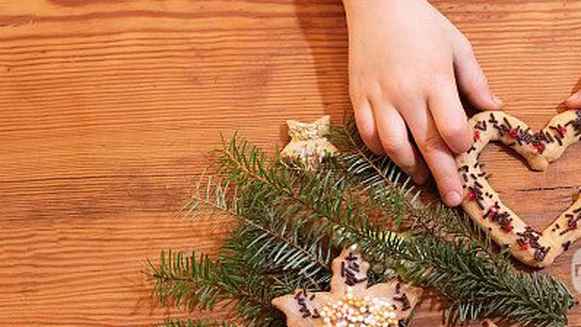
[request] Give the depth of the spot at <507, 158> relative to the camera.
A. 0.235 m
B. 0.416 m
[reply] B
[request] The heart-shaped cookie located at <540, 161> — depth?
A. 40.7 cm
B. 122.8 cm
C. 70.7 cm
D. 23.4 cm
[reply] A
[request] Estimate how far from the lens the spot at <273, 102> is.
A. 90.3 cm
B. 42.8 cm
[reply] B
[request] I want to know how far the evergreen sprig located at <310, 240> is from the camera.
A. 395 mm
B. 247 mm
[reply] A
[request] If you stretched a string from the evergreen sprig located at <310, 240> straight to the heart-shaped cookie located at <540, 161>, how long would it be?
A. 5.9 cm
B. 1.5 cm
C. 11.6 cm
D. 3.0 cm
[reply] C
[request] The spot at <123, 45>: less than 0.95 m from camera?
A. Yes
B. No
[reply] A
